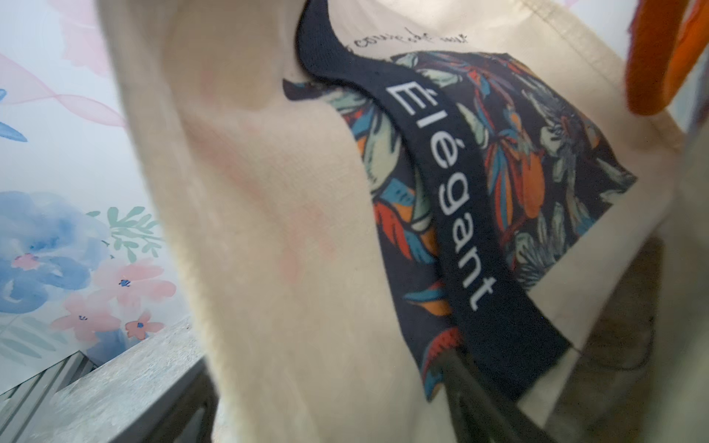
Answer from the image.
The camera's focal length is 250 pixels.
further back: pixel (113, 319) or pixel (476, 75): pixel (113, 319)
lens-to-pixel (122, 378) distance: 300 millimeters
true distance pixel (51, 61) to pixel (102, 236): 203 millimeters
